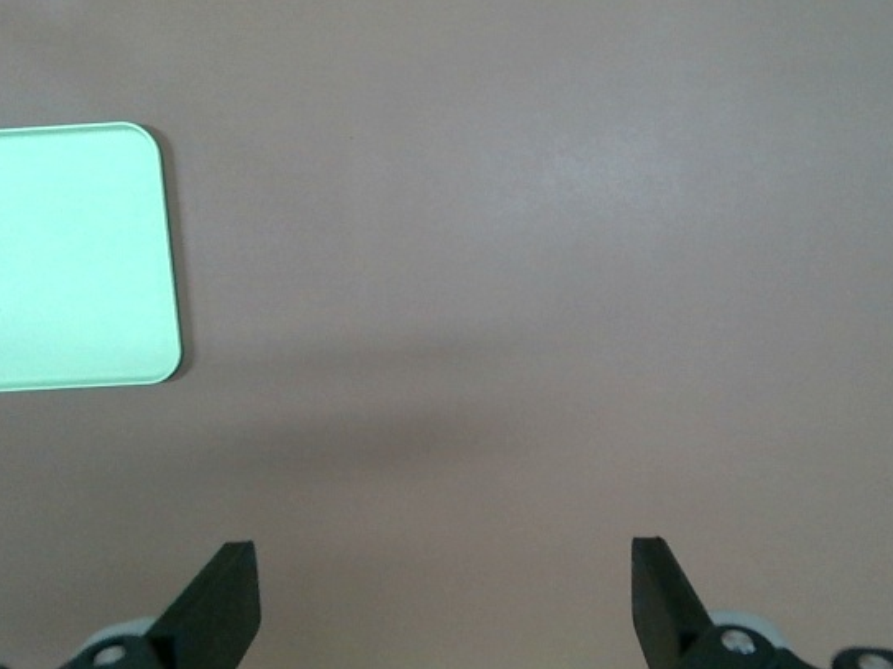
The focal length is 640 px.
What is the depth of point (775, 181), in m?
0.633
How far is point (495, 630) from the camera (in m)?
0.695
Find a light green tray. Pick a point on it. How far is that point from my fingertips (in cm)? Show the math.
Where the fingertips would meet: at (445, 548), depth ≈ 16.4 cm
Light green tray: at (64, 263), depth ≈ 65.1 cm
Ahead = object depth − fingertip depth = 65.1 − 16.4 = 48.7 cm
Right of the fingertips ≈ -42.5 cm
Down from the fingertips ≈ -11.4 cm
Total distance = √(ahead² + right² + down²) = √(48.7² + (-42.5)² + (-11.4)²) = 65.6 cm
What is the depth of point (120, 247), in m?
0.649
